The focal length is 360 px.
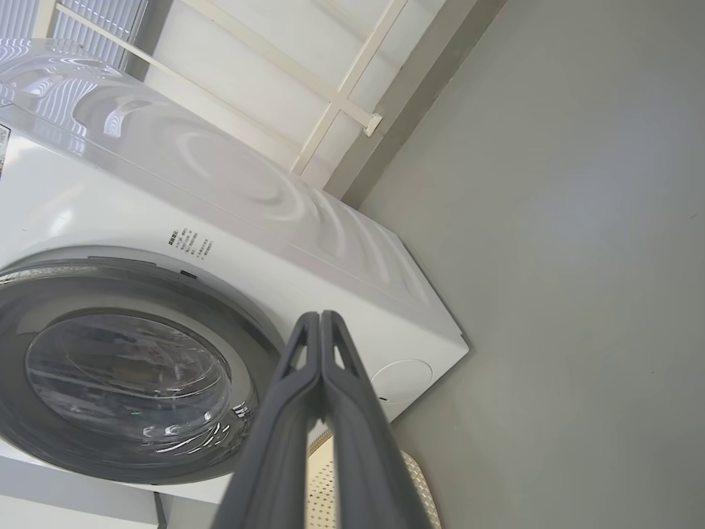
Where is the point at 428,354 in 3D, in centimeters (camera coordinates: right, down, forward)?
(11.1, 13.3, 55.3)

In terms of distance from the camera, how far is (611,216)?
0.496 m

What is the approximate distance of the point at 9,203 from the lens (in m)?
0.326

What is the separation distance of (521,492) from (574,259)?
30.1 centimetres

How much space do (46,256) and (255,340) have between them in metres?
0.247

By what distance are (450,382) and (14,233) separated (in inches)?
24.03

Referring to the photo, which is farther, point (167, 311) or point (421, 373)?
point (421, 373)

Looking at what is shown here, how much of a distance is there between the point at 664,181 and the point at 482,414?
1.210 feet

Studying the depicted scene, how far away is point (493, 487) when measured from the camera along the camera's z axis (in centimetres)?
47.8

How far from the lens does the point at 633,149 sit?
0.504 m

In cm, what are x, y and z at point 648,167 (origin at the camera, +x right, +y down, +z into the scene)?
(36.6, -12.1, 47.9)

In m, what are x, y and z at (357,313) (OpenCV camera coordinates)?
(0.006, 0.064, 0.484)

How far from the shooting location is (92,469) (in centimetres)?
50.6

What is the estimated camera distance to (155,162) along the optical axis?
39.4 cm

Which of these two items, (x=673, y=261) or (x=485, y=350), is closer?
(x=673, y=261)

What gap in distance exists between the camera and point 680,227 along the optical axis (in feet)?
1.395

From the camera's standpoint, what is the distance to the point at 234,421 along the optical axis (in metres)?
0.526

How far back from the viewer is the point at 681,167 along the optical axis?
1.469 feet

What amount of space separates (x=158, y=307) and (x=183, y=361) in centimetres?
12.1

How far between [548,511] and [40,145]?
25.44 inches

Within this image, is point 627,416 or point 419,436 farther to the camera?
point 419,436
